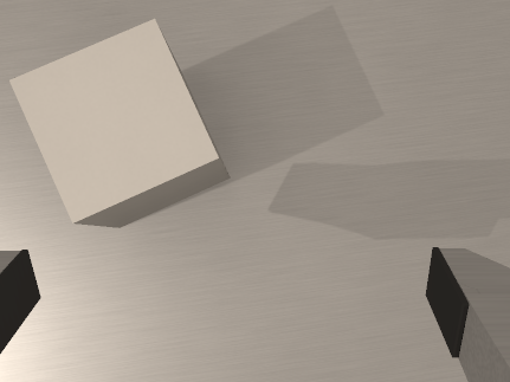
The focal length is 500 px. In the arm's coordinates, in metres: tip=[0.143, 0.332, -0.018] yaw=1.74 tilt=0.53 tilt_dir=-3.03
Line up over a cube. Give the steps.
Cube: pixel (120, 129)
Where the gripper would land: (243, 263)
Offset right in the picture ~ -0.024 m
Offset up in the picture ~ 0.031 m
Picture right, in the arm's axes = (cos(yaw), sin(yaw)) = (cos(1.74), sin(1.74)) = (-0.168, 0.986)
Picture up, in the arm's axes = (-sin(yaw), cos(yaw)) = (-0.986, -0.168)
Move = offset right * picture right + offset up * picture up = -0.024 * (-0.168, 0.986) + 0.031 * (-0.986, -0.168) = (-0.027, -0.029) m
New position = tip + move = (0.143, 0.332) + (-0.027, -0.029) = (0.116, 0.303) m
Length of the move = sqrt((-0.027)**2 + (-0.029)**2) = 0.040 m
Lined up before moving (within 0.02 m)? 0.040 >= 0.02, so no
